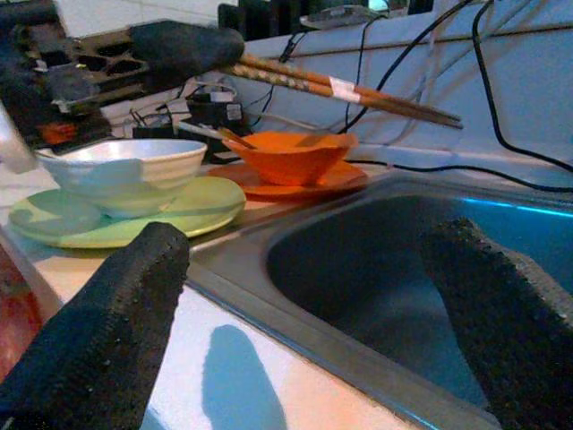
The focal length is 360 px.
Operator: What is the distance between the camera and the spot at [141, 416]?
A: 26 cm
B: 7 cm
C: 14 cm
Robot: B
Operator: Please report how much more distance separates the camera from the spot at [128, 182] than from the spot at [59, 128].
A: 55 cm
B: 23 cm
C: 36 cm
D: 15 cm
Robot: D
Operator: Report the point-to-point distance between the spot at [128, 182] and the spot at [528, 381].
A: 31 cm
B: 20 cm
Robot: A
